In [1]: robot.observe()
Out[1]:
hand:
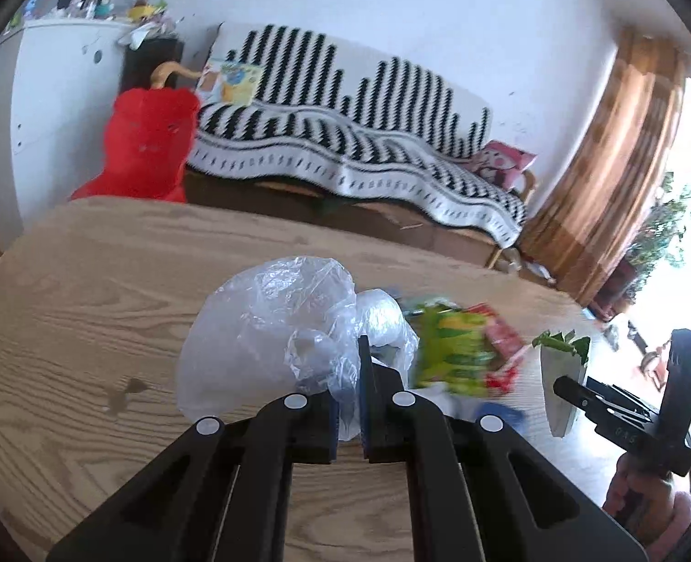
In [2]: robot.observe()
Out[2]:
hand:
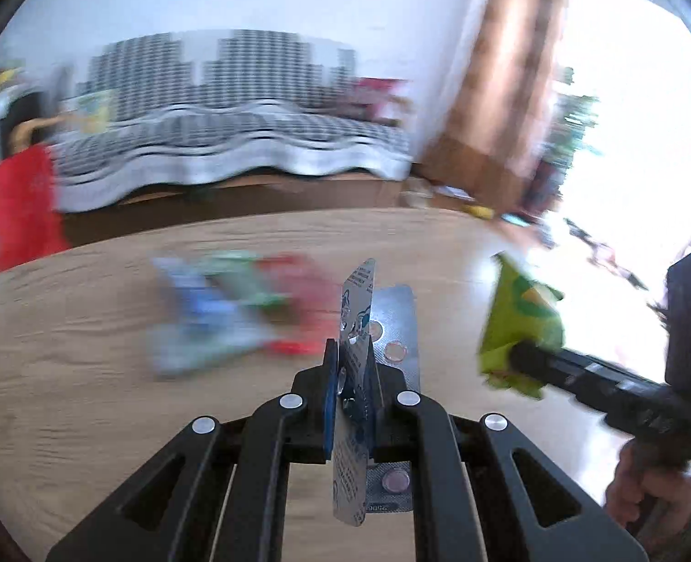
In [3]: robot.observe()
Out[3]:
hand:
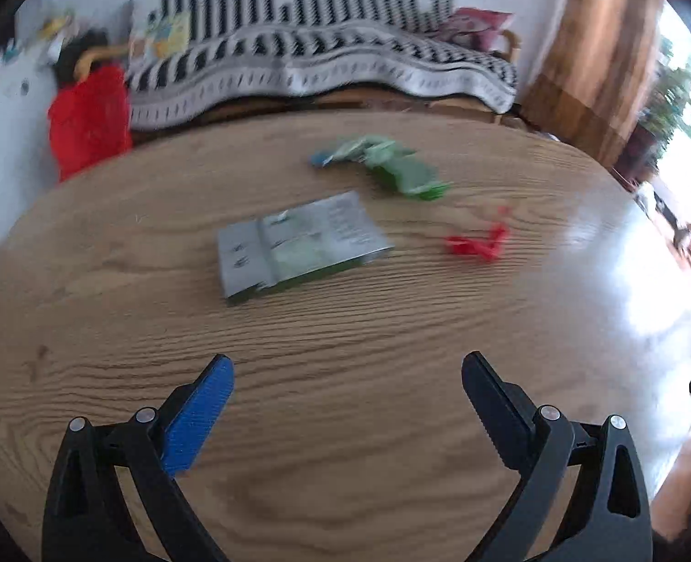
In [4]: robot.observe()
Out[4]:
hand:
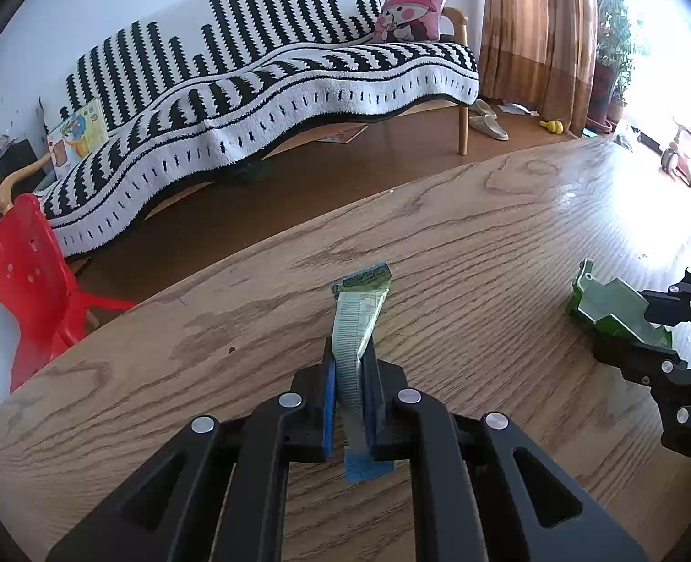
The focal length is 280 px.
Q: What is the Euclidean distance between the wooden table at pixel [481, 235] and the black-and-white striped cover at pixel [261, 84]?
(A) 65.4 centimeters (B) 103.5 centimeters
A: A
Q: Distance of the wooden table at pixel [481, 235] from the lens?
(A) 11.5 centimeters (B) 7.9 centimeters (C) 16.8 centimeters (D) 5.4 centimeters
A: C
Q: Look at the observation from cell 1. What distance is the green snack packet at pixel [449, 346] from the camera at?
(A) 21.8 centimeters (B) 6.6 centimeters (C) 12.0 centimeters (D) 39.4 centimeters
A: A
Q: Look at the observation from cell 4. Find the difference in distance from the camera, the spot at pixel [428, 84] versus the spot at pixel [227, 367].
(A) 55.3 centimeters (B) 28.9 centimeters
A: A
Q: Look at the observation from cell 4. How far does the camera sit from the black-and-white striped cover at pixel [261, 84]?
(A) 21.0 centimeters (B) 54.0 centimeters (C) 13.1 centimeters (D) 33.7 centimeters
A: B
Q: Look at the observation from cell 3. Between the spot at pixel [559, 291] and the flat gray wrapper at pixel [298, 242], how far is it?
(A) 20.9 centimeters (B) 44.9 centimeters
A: A
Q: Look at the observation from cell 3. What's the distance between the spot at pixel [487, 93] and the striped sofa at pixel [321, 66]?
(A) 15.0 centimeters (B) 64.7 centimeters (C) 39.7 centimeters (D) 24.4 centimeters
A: B
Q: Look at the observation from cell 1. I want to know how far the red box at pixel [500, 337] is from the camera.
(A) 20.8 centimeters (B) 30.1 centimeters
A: B
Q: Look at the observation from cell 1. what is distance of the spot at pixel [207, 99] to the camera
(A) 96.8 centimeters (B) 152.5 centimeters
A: A
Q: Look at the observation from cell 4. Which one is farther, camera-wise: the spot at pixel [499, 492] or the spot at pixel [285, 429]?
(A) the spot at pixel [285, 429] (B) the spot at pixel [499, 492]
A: A
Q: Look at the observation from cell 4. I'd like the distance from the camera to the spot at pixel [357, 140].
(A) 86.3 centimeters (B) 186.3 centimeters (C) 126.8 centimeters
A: C
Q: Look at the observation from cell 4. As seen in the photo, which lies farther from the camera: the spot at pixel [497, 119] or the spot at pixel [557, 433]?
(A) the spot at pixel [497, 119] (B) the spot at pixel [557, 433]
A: A
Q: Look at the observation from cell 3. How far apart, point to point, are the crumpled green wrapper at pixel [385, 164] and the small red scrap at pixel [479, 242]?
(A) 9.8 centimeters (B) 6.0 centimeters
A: A
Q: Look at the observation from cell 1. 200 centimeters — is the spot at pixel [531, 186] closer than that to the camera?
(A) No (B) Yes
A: B
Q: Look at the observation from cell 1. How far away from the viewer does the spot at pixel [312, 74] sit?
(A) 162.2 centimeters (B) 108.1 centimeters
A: B
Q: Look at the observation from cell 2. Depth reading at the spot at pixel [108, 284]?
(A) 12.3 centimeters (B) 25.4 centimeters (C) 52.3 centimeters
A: B
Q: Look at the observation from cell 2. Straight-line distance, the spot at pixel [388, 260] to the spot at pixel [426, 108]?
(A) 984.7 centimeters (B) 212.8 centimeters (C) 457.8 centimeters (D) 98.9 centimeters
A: B
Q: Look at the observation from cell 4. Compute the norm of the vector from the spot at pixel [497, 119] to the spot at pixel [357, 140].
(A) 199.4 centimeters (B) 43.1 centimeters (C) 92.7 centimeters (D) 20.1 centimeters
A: C
